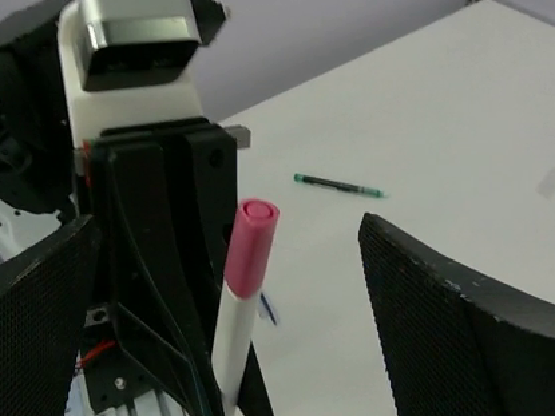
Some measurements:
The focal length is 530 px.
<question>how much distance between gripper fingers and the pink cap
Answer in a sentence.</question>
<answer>The pink cap sits 1.0 centimetres from the gripper's fingertips.</answer>
